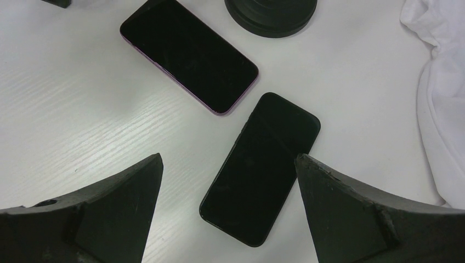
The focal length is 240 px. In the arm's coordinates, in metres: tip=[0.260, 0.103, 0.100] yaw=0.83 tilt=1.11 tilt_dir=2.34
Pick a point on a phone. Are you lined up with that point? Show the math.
Phone: at (249, 190)
Spot straight below the gripper: (218, 168)
Offset right in the image ~ 0.029 m
Offset up in the image ~ -0.022 m
Image right, in the arm's axes = (cos(yaw), sin(yaw)) = (cos(0.83), sin(0.83)) = (0.675, 0.738)
Image up, in the arm's axes = (-sin(yaw), cos(yaw)) = (-0.738, 0.675)
Move = offset right * image right + offset up * image up = 0.029 * (0.675, 0.738) + (-0.022) * (-0.738, 0.675) = (0.036, 0.007) m
Goal = tip + move = (0.260, 0.103) + (0.036, 0.007) = (0.296, 0.110) m
Length of the move = sqrt(0.036**2 + 0.007**2) = 0.037 m
Lined up (within 0.02 m)? 0.037 >= 0.02, so no
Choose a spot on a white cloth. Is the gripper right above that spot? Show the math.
White cloth: at (433, 17)
Spot straight below the gripper: (218, 168)
Offset right in the image ~ 0.254 m
Offset up in the image ~ 0.179 m
Image right, in the arm's axes = (cos(yaw), sin(yaw)) = (cos(0.83), sin(0.83)) = (0.675, 0.738)
Image up, in the arm's axes = (-sin(yaw), cos(yaw)) = (-0.738, 0.675)
Move = offset right * image right + offset up * image up = 0.254 * (0.675, 0.738) + 0.179 * (-0.738, 0.675) = (0.039, 0.308) m
Goal = tip + move = (0.260, 0.103) + (0.039, 0.308) = (0.299, 0.411) m
Length of the move = sqrt(0.039**2 + 0.308**2) = 0.310 m
Lined up (within 0.02 m)? 0.310 >= 0.02, so no
